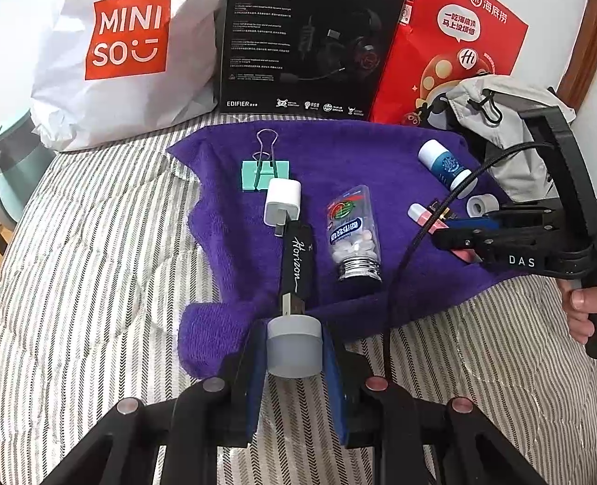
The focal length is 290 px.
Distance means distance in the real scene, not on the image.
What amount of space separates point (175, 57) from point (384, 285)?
0.951 feet

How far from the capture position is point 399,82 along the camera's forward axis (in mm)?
327

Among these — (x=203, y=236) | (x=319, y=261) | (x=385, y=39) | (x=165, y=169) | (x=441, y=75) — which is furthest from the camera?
(x=441, y=75)

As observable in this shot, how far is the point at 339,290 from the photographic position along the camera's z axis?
0.191m

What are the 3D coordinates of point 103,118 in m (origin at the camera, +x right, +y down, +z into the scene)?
(-0.210, -0.139, 0.235)

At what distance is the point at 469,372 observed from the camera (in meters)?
0.172

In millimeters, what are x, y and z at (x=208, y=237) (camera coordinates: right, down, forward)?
(-58, -3, 178)

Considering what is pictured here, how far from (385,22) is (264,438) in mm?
429

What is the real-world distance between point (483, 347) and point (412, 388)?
80 millimetres

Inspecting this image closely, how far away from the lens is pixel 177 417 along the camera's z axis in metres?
0.059

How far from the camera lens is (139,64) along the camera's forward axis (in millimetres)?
204

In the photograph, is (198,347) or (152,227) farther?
(152,227)

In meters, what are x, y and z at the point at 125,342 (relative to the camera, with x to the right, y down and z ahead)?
(-0.112, 0.064, 0.152)

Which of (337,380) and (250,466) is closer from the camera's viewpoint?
(337,380)

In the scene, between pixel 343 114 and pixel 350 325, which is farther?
pixel 343 114

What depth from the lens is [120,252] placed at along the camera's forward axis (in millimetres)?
193

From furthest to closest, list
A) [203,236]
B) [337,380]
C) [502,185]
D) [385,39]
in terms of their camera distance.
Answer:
[502,185] → [385,39] → [203,236] → [337,380]

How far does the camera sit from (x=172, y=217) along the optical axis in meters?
0.223

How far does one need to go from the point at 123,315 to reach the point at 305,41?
0.340m

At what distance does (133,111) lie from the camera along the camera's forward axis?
24.7 centimetres

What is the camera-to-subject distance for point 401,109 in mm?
354

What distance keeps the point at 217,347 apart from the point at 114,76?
270mm

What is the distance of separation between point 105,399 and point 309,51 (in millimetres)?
394
